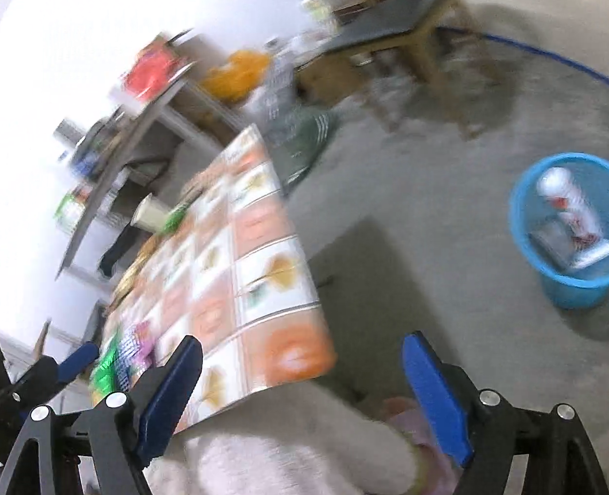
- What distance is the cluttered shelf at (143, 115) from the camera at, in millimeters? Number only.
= 894
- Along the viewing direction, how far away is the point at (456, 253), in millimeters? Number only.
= 669
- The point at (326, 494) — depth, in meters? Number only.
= 0.236
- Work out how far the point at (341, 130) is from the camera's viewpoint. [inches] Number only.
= 52.8
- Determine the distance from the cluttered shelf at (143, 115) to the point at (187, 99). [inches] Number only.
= 31.0
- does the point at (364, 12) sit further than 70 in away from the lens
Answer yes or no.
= no
